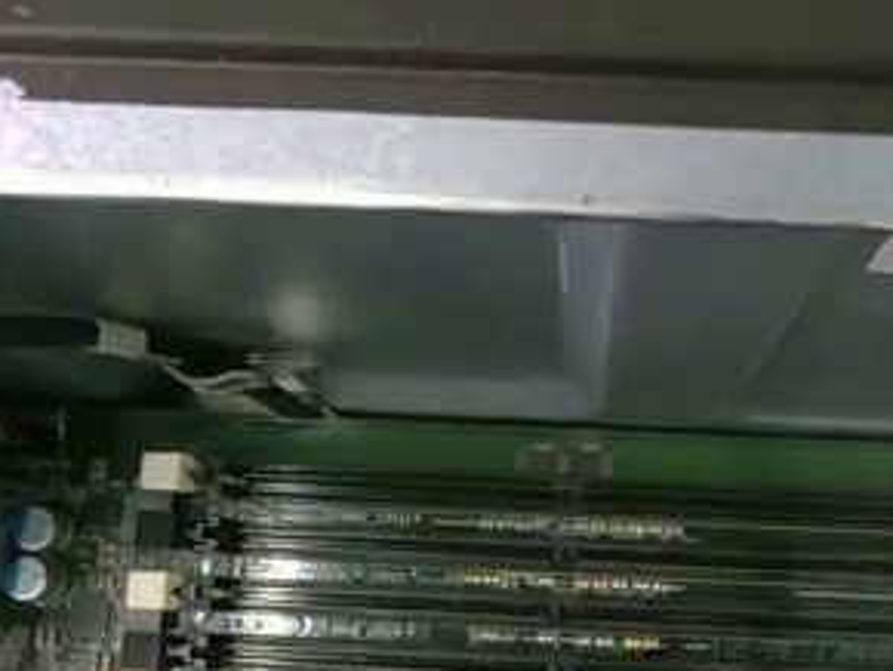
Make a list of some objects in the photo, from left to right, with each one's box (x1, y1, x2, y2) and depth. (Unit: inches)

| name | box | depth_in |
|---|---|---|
| cylindrical capacitor | [0, 554, 52, 603] | 8.6 |
| cylindrical capacitor | [9, 505, 68, 554] | 8.7 |

